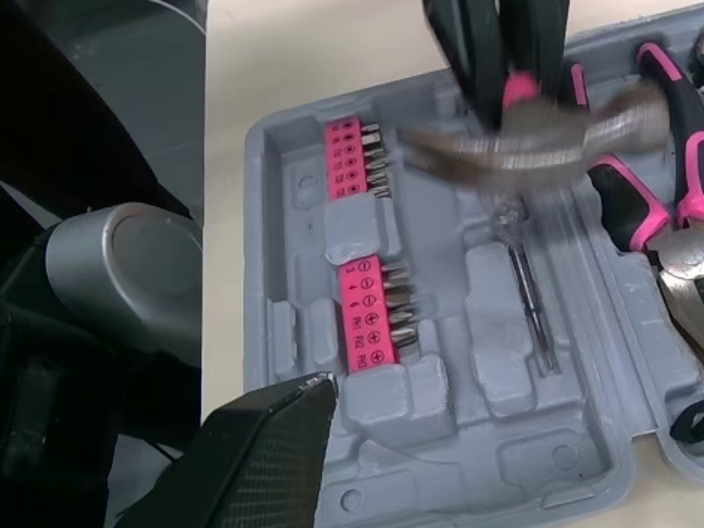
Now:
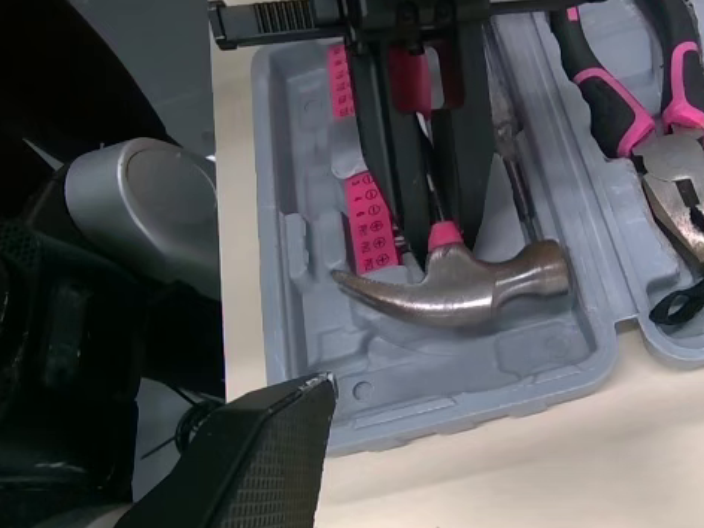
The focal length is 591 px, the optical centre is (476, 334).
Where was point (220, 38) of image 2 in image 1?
moved
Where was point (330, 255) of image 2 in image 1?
[320, 349]
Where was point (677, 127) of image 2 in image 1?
[694, 221]
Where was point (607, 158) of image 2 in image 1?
[620, 252]
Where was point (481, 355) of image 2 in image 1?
[483, 468]
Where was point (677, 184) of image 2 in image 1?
[695, 282]
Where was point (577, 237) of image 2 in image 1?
[590, 339]
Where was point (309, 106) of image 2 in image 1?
[304, 184]
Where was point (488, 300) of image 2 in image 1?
moved
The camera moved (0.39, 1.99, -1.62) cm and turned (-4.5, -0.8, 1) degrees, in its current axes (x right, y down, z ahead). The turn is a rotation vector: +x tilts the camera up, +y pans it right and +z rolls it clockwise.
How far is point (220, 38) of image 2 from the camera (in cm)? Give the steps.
Same point in image 1: it moved, so can't triangulate
Depth ≈ 17.0 cm
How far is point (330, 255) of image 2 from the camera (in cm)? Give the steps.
Same point in image 1: (320, 349)
Lens distortion: small
Without the rotation = (320, 349) rotated by (4.5, 0.8, -1) degrees = (329, 305)
Disparity in y = 305 − 255 = 50 px
Pixels from centre = 305 − 334 = -29 px
Depth = (focal length × move down − pixels from centre × move ahead) / disparity = (591 × 1.99 − (-29) × (-1.62)) / 50 = (1176.09 − 46.98) / 50 = 1129.11 / 50 = 22.6 cm
